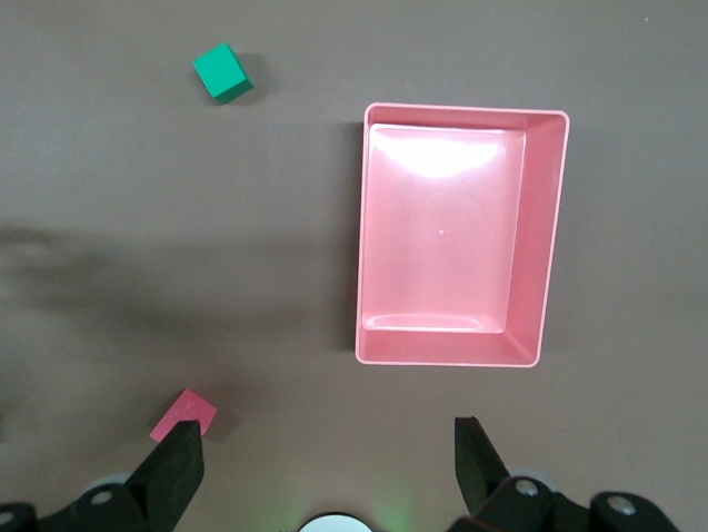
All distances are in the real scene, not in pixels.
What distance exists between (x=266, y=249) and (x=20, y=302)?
1.243 feet

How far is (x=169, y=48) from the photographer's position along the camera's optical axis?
1.871 ft

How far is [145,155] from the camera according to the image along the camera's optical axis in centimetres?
59.9

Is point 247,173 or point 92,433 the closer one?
point 247,173

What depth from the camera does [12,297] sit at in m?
0.638

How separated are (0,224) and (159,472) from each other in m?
0.684

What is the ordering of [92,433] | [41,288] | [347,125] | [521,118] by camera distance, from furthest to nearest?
[92,433]
[41,288]
[347,125]
[521,118]

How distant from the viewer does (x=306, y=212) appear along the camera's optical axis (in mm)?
617

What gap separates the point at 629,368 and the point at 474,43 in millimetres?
545

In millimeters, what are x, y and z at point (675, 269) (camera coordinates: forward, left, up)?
(637, -483, -6)

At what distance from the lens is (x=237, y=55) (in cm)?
57.4

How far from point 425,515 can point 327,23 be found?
0.776 m

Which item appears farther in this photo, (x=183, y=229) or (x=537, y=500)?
(x=183, y=229)

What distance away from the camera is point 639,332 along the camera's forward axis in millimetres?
657

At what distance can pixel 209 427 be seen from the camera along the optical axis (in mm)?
685

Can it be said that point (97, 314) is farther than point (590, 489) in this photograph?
No

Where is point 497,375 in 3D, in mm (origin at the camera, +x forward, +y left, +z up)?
(671, -225, -172)

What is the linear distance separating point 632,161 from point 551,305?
234 mm

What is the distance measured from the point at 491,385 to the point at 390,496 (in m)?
0.255

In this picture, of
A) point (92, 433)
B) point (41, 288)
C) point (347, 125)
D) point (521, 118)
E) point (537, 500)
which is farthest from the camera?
point (92, 433)

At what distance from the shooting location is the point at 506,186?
61.0 centimetres

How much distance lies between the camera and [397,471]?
2.311 ft

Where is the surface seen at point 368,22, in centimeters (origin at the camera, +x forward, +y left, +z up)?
(56.6, -1.9, 32.1)
